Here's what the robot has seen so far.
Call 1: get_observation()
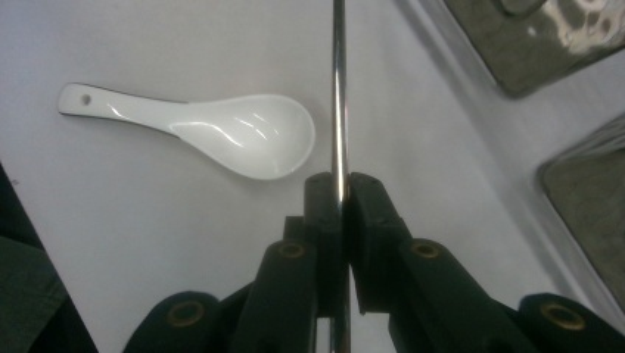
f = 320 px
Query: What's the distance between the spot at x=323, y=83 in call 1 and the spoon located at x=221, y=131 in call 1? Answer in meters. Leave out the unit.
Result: 0.061
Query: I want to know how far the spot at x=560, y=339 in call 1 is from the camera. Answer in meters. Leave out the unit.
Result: 0.047
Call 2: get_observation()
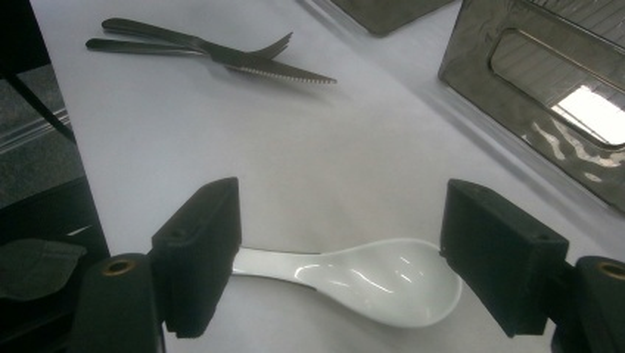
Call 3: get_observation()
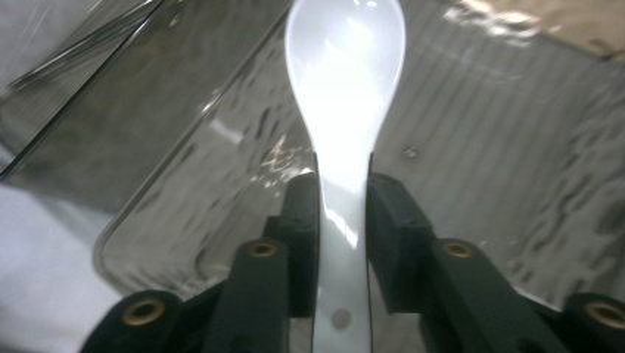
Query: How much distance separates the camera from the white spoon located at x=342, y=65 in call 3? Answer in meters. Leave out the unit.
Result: 0.089
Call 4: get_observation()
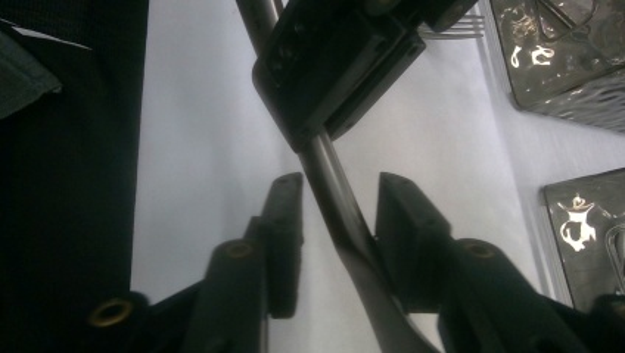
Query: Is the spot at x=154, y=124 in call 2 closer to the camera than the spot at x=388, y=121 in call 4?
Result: No.
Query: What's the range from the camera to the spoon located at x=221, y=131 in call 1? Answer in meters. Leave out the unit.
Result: 0.159
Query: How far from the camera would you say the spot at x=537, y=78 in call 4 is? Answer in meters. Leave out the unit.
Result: 0.222
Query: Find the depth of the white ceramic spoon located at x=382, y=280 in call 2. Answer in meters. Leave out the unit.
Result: 0.157
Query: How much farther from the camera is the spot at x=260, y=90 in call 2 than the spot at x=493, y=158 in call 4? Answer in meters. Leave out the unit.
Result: 0.034
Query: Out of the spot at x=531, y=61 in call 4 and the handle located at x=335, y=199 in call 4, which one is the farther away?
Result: spot at x=531, y=61 in call 4
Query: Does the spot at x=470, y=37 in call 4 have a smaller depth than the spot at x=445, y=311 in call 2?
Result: No.
